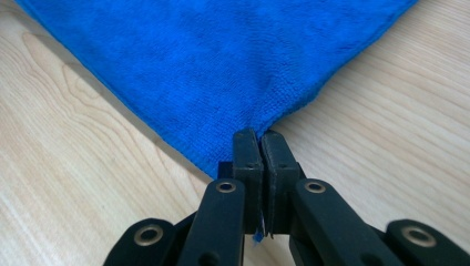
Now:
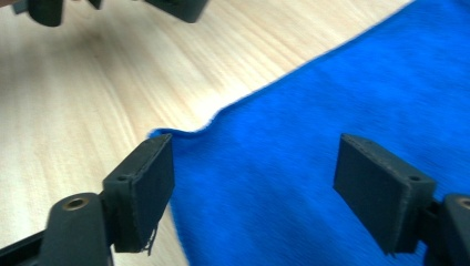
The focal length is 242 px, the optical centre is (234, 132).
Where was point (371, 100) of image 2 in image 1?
out of view
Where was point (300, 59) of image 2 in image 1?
out of view
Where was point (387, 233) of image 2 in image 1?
on the gripper
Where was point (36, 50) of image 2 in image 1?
out of view
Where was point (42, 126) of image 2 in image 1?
out of view
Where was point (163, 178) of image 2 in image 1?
on the gripper
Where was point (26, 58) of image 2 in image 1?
out of view
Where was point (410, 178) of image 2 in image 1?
on the gripper
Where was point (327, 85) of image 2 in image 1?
out of view
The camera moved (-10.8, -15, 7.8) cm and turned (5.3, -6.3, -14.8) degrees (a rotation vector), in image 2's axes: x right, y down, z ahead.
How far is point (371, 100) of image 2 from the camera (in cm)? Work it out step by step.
In image 1: out of view, so can't triangulate
Depth by eye ≈ 16.9 cm
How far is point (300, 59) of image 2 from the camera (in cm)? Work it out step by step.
In image 1: out of view, so can't triangulate
Depth by eye ≈ 20.0 cm
